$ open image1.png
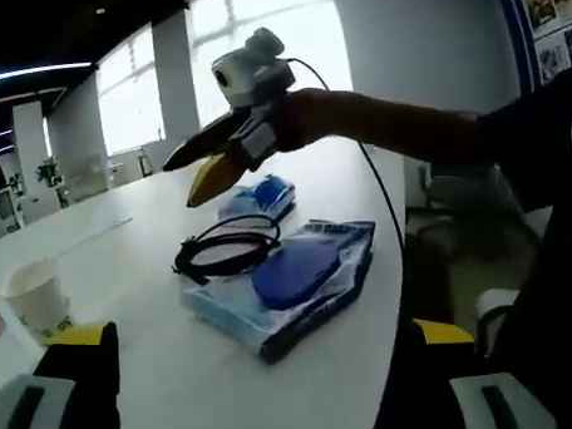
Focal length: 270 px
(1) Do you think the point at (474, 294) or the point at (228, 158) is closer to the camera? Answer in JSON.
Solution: {"answer": "point at (228, 158)"}
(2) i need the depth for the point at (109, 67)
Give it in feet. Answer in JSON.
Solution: {"answer_ft": 10.6}
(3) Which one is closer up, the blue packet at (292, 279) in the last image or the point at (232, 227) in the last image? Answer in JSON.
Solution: {"answer": "blue packet at (292, 279) in the last image"}
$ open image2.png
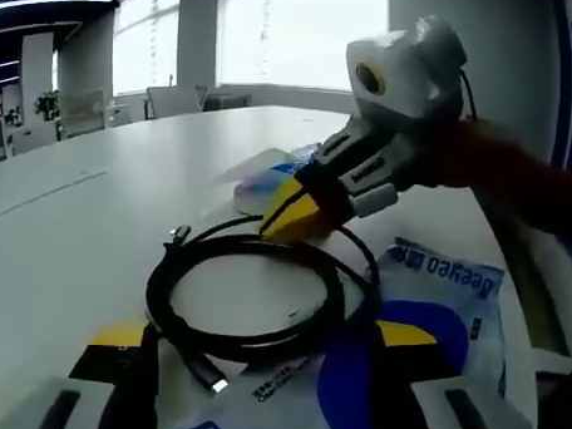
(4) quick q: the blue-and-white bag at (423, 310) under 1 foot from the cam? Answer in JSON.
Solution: {"answer": true}
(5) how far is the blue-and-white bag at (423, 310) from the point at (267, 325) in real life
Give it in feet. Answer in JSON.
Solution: {"answer_ft": 0.3}
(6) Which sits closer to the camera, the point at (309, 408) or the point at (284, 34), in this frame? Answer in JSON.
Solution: {"answer": "point at (309, 408)"}
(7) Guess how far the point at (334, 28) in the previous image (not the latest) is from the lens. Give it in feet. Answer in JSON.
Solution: {"answer_ft": 6.4}
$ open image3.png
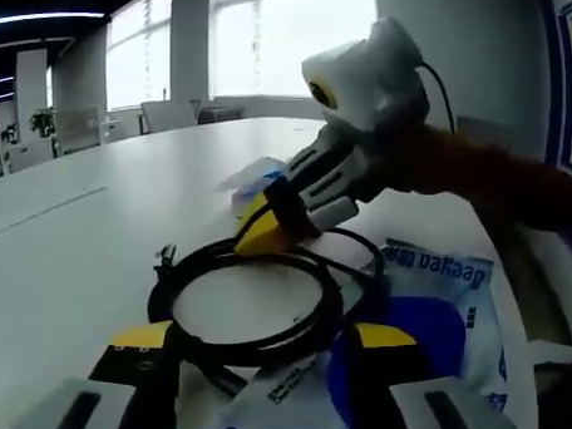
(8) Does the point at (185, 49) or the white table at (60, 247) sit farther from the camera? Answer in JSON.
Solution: {"answer": "point at (185, 49)"}
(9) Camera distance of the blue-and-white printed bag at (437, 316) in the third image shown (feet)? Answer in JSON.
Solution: {"answer_ft": 0.5}
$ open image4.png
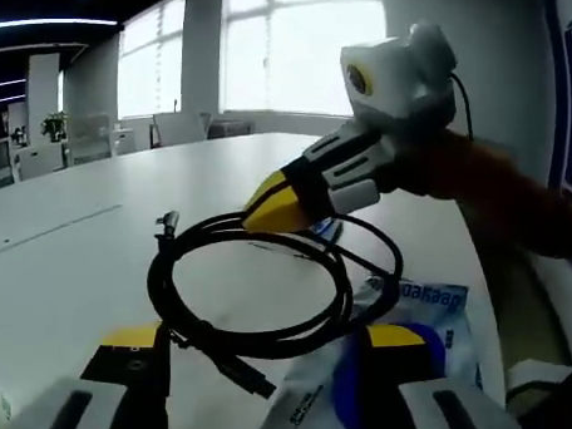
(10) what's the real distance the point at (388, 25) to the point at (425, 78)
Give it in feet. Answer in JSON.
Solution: {"answer_ft": 7.6}
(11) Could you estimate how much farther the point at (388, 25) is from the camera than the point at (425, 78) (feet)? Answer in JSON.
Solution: {"answer_ft": 5.1}
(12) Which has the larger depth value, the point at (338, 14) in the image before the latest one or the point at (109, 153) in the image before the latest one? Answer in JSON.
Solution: {"answer": "point at (338, 14) in the image before the latest one"}
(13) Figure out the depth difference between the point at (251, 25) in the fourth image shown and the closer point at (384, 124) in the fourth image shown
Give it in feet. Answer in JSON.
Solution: {"answer_ft": 7.0}
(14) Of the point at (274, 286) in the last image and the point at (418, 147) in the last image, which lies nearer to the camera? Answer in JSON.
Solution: {"answer": "point at (418, 147) in the last image"}
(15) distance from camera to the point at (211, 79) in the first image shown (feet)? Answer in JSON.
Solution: {"answer_ft": 8.7}
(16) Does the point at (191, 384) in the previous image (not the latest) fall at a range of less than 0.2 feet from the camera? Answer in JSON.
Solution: {"answer": false}
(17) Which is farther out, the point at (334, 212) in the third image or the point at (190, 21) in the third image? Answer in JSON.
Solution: {"answer": "point at (190, 21) in the third image"}
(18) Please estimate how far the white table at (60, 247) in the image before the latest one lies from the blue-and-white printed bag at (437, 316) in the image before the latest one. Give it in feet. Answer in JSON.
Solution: {"answer_ft": 1.1}
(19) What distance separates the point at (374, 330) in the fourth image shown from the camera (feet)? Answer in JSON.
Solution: {"answer_ft": 0.3}
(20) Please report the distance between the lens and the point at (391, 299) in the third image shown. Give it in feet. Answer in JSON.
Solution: {"answer_ft": 0.5}
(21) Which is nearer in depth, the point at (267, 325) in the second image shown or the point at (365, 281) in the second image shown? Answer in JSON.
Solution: {"answer": "point at (267, 325) in the second image shown"}
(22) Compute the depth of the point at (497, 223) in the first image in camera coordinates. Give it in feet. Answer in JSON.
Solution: {"answer_ft": 5.7}
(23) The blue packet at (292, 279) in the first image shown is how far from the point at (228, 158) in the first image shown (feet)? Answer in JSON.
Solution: {"answer_ft": 0.4}
